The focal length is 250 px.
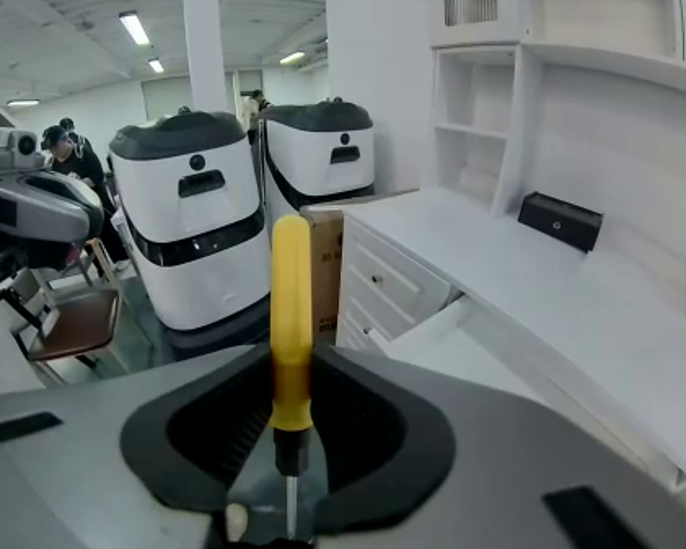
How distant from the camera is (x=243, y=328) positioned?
3.436 ft

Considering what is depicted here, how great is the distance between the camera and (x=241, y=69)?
10.419ft

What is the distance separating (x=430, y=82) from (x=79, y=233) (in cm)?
93.4

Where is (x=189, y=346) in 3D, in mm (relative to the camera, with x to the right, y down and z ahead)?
(-622, 323, 904)

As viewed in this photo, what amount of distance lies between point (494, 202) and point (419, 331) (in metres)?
0.49

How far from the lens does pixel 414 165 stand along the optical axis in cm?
113.5

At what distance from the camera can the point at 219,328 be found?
0.98 m

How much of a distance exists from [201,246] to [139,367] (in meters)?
0.78

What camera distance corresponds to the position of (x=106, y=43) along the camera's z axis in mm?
1516

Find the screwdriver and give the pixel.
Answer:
[289, 308]

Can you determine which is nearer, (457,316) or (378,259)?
(457,316)

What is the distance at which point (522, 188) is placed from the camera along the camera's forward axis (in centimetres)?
74.0

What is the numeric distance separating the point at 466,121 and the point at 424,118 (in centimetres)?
24.3

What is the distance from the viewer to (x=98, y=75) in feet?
7.25

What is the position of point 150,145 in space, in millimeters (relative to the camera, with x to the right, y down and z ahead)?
(-546, -359, 507)

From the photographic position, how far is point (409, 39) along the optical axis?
82.4cm

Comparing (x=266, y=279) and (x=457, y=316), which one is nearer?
(x=457, y=316)

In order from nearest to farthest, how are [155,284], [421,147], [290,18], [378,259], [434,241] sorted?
1. [434,241]
2. [378,259]
3. [155,284]
4. [421,147]
5. [290,18]
